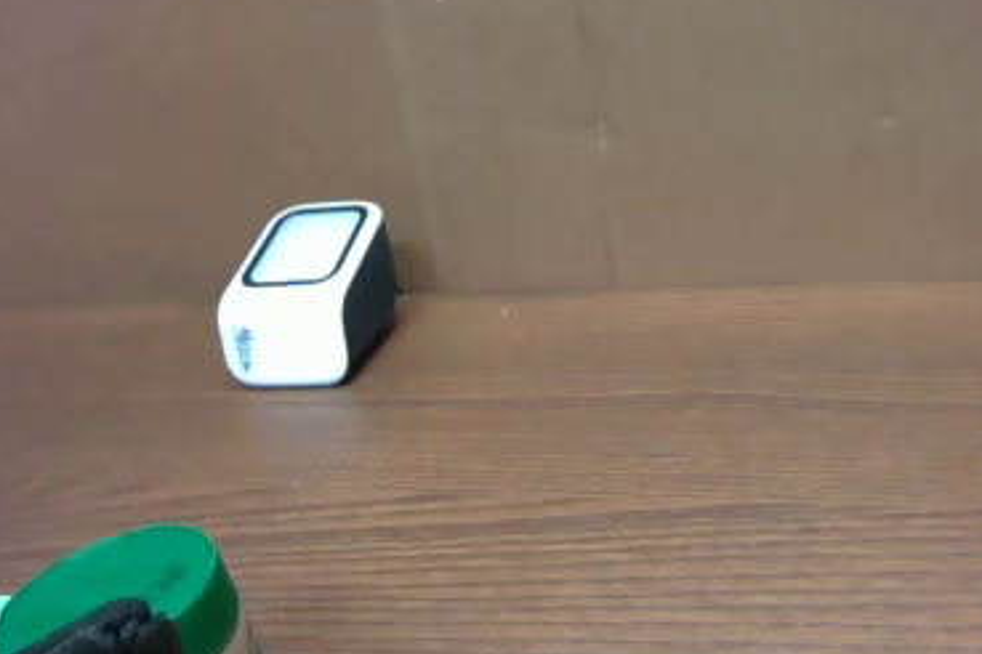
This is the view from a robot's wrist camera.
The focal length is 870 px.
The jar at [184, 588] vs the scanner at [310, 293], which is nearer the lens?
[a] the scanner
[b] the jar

[b]

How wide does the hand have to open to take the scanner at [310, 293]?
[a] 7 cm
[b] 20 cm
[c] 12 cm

[c]

